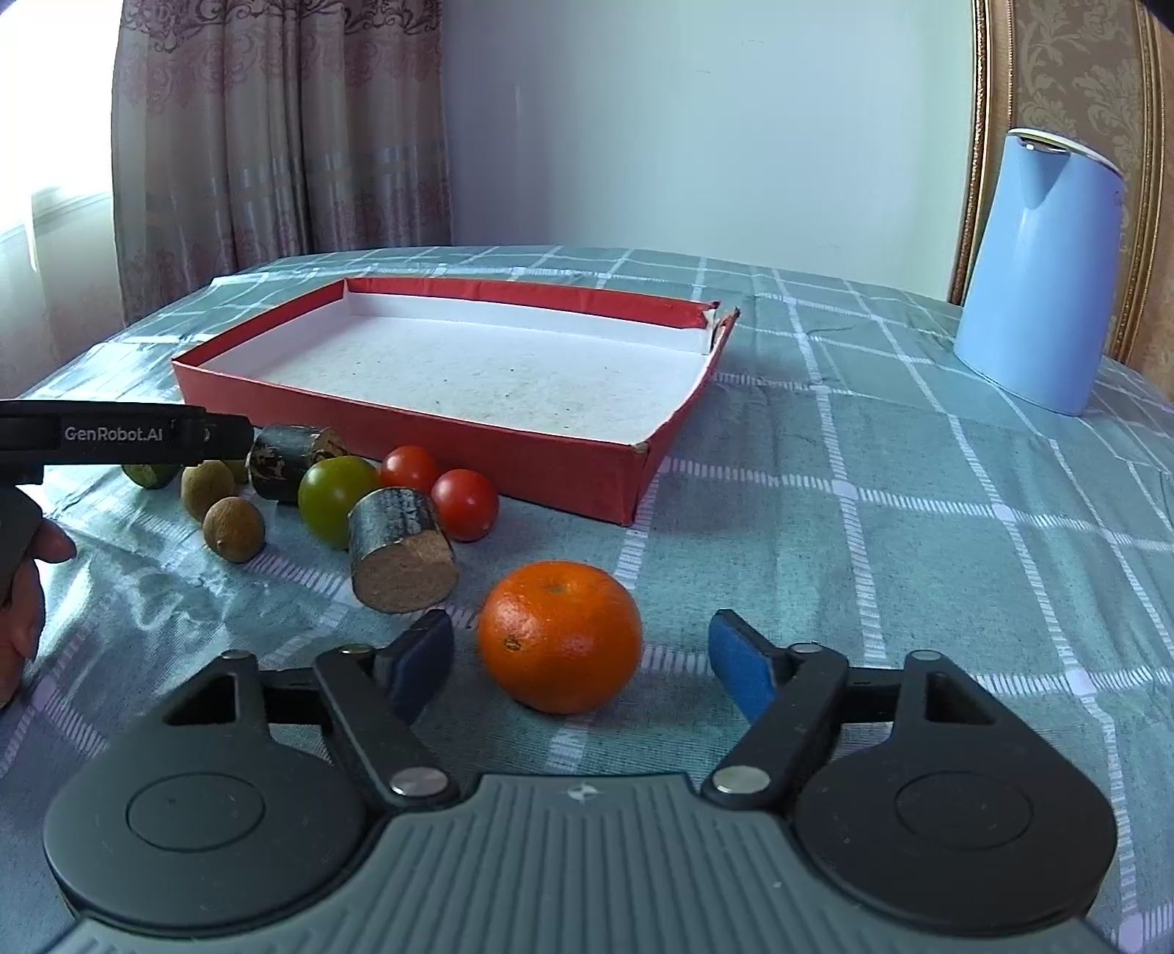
[request] Assuming grippers parked at each side edge of the image and the closer one picks things up, will the right gripper pick up the jug?
a: yes
b: no
[reply] a
[request] Moving straight at a fixed speed, which of the green tomato located at column 332, row 485 or the jug would take the camera more seconds to touch?
a: the green tomato
b: the jug
[reply] b
[request] Which direction, right or left from the camera's perspective, does the green tomato located at column 332, row 485 travel if someone pushes it directly away from the orange located at column 560, row 630?
a: right
b: left
[reply] b
[request] Is the green tomato located at column 332, row 485 closer to the right or left edge of the photo?
a: left
b: right
[reply] a
[request] If the robot turned its wrist camera as little as possible so that the jug ended up dead centre, would it turn right or left?
a: right
b: left
[reply] a
